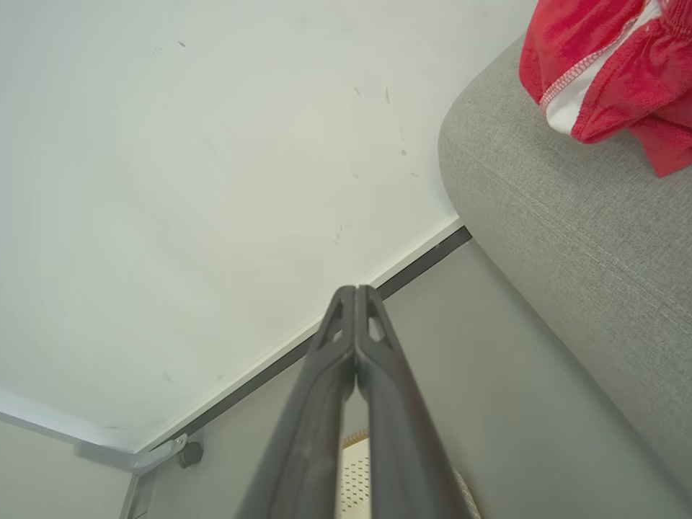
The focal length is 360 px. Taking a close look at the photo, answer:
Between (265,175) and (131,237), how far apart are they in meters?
0.271

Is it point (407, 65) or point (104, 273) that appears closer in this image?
point (407, 65)

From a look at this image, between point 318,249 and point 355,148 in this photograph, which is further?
point 318,249

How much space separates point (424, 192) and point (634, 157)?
0.448m

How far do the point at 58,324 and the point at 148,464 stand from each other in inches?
17.47

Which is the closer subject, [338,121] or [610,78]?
[610,78]

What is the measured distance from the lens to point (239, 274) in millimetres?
716

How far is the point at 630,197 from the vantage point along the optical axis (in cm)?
20.1

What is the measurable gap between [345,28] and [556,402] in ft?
1.931

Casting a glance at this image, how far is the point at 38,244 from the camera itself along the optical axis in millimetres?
642

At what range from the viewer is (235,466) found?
804 mm

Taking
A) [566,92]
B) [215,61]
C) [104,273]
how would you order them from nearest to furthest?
[566,92], [215,61], [104,273]

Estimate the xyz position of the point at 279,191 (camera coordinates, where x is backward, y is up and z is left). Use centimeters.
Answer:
(-62.6, 11.8, 11.3)

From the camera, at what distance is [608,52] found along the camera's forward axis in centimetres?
17.0

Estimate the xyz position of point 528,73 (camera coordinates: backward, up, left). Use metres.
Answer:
(-0.220, 0.118, -0.116)

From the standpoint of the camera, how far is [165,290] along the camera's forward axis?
72.0 centimetres

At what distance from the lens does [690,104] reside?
0.157m

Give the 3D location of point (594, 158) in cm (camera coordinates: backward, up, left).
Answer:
(-23.1, 7.0, -17.0)

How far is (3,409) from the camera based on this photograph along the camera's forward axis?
0.807 metres

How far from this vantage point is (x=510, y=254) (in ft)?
1.097

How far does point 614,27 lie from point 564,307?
0.183 meters

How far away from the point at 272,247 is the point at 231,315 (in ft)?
0.652

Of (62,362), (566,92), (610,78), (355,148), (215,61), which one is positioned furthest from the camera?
(62,362)
